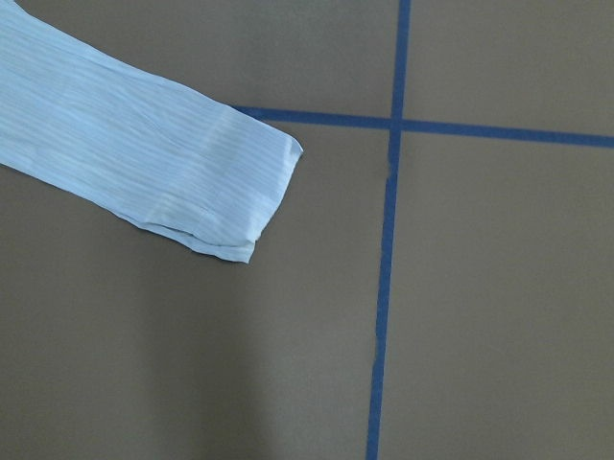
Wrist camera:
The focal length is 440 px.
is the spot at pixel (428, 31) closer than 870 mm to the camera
yes
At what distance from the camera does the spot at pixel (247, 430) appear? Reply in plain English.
Measured from the camera, the spot at pixel (247, 430) is 375 mm away.
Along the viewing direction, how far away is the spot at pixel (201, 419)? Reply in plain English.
The distance between the lens and the spot at pixel (201, 419) is 374 mm.
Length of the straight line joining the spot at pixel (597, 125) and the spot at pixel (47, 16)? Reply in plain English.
The distance separating the spot at pixel (597, 125) and the spot at pixel (47, 16) is roughly 478 mm.
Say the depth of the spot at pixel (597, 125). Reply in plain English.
The spot at pixel (597, 125) has a depth from the camera of 384 mm.
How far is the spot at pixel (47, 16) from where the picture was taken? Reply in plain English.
As far as I can tell, the spot at pixel (47, 16) is 371 mm from the camera.
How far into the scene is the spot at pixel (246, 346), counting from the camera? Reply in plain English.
In this image, the depth of the spot at pixel (246, 346) is roughly 375 mm.
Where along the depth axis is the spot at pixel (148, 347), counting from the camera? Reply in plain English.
Relative to the camera, the spot at pixel (148, 347) sits at a depth of 372 mm.
